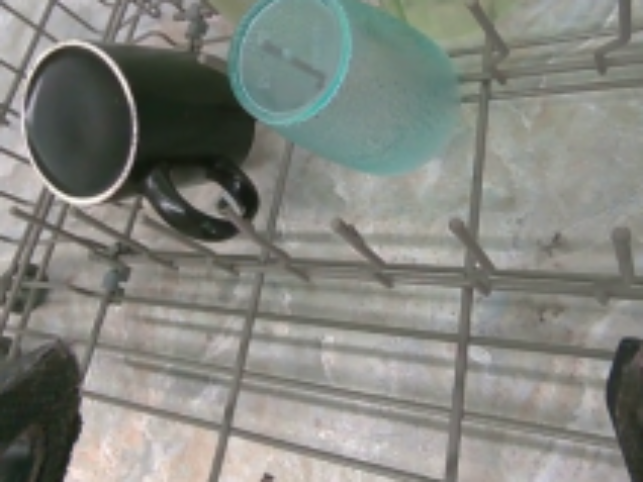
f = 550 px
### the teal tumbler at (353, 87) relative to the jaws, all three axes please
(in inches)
Right: 0.2 inches, up: 0.5 inches, forward: 4.8 inches

